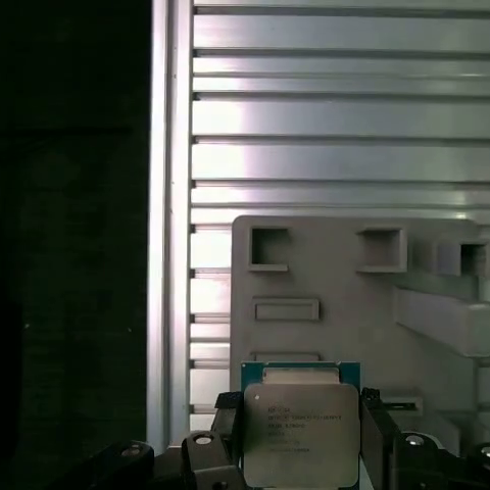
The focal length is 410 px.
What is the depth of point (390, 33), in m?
0.368
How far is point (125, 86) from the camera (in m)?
1.201
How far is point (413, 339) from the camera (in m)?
0.354
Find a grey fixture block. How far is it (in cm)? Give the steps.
Location: (473, 327)
Edge pixels: (449, 346), (456, 298)
Size in the image = √((456 - 449)² + (346 - 298)²) = 49 px
Real size ≈ 2.8 cm
Depth = focal length · real size / size in the image = 410 · 2.8 / 49 = 23.4 cm
